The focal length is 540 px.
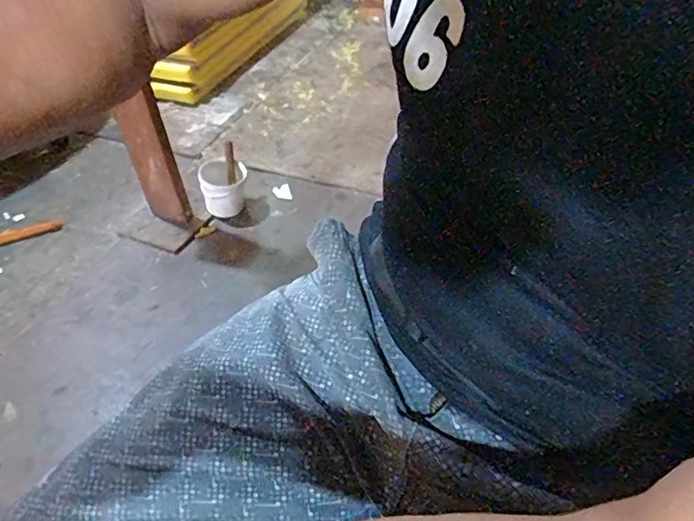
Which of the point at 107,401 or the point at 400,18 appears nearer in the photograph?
the point at 400,18

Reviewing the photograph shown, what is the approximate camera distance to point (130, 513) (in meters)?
0.399

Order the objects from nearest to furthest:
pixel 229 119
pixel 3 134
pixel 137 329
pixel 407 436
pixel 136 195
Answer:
pixel 3 134 → pixel 407 436 → pixel 137 329 → pixel 136 195 → pixel 229 119

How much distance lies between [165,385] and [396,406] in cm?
20.2

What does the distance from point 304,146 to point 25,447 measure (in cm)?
99.5

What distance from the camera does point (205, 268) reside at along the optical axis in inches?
49.51

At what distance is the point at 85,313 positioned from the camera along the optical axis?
1163 millimetres

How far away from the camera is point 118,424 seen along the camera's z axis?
0.431 metres

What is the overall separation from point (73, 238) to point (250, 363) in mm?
1120

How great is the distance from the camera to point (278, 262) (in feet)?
4.179

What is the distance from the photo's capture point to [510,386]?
0.320 metres

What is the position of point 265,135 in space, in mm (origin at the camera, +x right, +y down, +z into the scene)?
(-243, -372, 1608)

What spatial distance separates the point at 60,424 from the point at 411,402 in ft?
2.837

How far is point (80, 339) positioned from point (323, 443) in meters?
0.890

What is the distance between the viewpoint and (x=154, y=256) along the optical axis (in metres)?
1.277

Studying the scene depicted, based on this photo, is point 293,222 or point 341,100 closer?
point 293,222

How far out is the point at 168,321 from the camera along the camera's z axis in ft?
3.806

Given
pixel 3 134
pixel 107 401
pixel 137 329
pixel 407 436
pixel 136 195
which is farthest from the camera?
pixel 136 195

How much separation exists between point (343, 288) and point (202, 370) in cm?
13.5

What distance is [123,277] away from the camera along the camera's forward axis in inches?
48.63

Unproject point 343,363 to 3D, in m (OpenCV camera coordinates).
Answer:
(-0.002, 0.080, 0.421)

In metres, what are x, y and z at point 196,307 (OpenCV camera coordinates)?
(-0.331, 0.104, 1.187)

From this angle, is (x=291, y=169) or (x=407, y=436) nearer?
(x=407, y=436)
